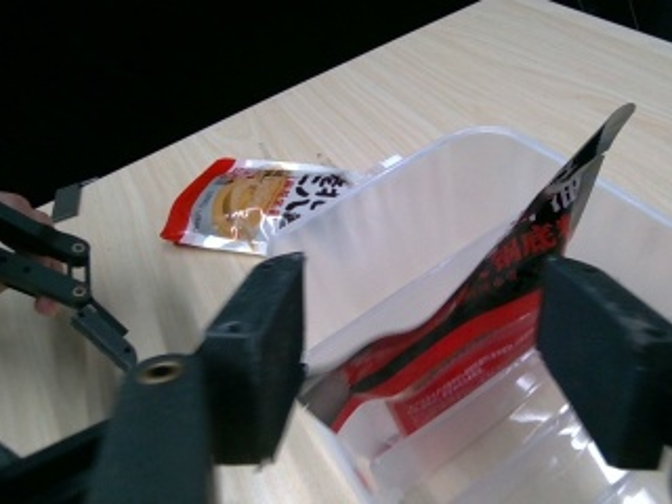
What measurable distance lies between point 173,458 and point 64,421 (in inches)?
10.62

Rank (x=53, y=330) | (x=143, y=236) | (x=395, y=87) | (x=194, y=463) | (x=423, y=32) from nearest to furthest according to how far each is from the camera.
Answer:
(x=194, y=463), (x=53, y=330), (x=143, y=236), (x=395, y=87), (x=423, y=32)

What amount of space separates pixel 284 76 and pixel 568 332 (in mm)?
933

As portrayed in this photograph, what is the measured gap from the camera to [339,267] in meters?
0.226

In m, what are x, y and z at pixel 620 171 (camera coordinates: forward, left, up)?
(0.297, -0.196, 0.056)

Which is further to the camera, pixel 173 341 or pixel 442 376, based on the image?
pixel 173 341

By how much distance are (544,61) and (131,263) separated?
1.273ft

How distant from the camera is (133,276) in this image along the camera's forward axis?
13.26 inches

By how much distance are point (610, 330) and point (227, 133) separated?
409 mm

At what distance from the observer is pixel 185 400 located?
6.1cm

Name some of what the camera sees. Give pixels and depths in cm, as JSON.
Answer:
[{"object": "red sachet", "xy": [479, 324], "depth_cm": 15.1}]

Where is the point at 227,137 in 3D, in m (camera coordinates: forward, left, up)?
(0.428, 0.098, 0.105)

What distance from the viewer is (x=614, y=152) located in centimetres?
30.9

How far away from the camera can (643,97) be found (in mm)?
340

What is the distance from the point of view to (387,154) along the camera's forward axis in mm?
361

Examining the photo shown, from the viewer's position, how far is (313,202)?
31.9 centimetres

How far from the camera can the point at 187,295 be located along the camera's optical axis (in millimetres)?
313

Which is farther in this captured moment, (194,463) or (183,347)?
(183,347)
